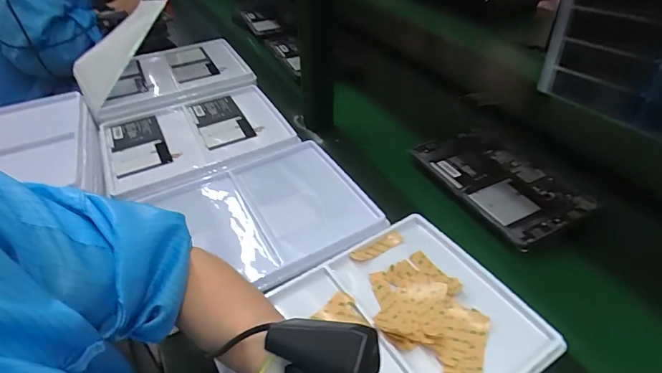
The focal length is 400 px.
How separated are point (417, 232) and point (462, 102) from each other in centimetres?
46.8

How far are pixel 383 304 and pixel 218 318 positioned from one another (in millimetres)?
226

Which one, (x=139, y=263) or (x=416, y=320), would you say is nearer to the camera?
(x=139, y=263)

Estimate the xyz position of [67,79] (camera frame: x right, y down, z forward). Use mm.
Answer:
(-636, -257, 971)

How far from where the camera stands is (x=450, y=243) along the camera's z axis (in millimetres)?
538

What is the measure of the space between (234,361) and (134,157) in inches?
21.52

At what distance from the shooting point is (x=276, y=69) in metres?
1.050

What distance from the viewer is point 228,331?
1.062ft

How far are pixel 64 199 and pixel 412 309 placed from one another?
371 mm

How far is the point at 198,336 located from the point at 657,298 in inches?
25.37

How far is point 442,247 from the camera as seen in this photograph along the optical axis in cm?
53.3

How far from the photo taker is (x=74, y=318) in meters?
0.264

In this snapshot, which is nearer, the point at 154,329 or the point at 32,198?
the point at 32,198

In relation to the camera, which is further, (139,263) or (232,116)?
(232,116)

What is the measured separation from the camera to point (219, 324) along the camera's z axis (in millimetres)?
328

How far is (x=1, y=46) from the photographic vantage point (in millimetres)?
928

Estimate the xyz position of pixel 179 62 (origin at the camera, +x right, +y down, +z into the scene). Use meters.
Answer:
(-0.405, -0.332, 1.074)

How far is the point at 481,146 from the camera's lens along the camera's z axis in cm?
71.0

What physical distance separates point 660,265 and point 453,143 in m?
0.359

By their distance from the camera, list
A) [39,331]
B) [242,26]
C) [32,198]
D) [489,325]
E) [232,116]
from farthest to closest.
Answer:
1. [242,26]
2. [232,116]
3. [489,325]
4. [32,198]
5. [39,331]

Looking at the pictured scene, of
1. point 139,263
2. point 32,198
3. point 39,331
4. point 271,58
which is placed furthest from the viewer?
point 271,58

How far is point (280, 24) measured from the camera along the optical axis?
129.8 cm

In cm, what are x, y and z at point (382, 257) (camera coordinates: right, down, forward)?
(6.8, 9.5, 53.4)
